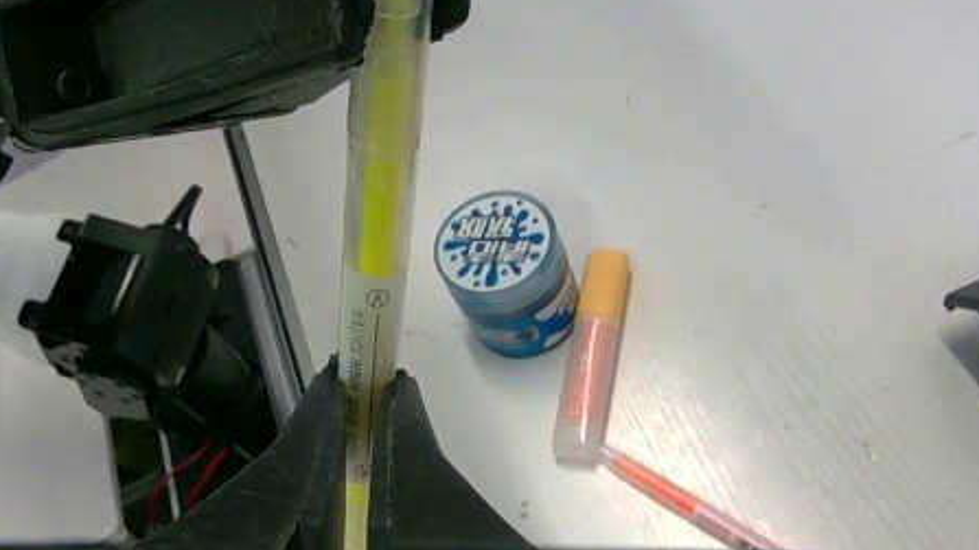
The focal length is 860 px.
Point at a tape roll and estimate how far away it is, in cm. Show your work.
Position in the image: (504, 268)
Endpoints: (472, 197), (548, 348)
Span in the image = √((548 − 472)² + (348 − 197)²) = 169 px
Actual span ≈ 9.0 cm
Depth = focal length × actual span / span in the image = 860 × 9.0 / 169 = 45.8 cm
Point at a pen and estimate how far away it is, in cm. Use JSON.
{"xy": [386, 158], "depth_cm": 11.5}
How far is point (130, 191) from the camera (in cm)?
65.7
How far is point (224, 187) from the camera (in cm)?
62.1
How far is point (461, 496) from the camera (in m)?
0.091
